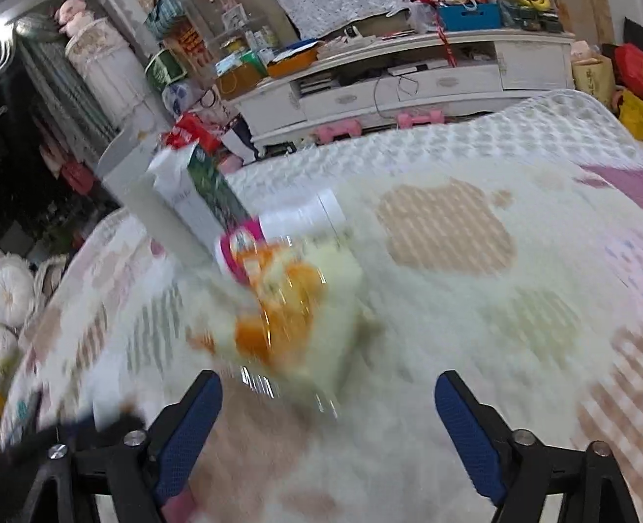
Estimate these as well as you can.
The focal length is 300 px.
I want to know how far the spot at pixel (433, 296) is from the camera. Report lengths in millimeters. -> about 182 millimeters
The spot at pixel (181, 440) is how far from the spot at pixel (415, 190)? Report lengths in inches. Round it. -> about 10 inches
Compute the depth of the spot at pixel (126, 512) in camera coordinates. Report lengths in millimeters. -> about 37 millimeters
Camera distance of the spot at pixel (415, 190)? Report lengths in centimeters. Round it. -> about 26 centimeters
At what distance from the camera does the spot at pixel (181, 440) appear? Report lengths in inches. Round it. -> about 3 inches
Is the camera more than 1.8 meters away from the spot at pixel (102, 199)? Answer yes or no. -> yes
